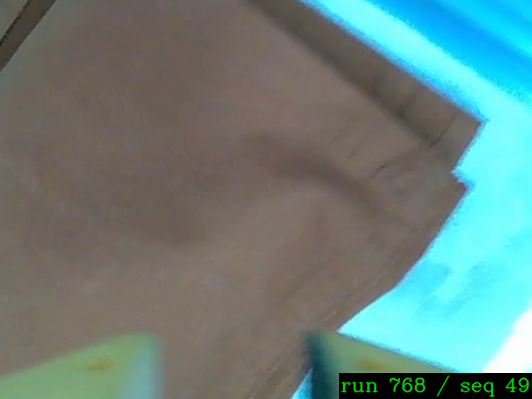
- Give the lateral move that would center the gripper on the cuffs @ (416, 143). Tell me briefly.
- Best guess: 6.4 cm right.
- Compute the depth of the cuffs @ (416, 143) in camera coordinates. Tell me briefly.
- About 21.0 cm.
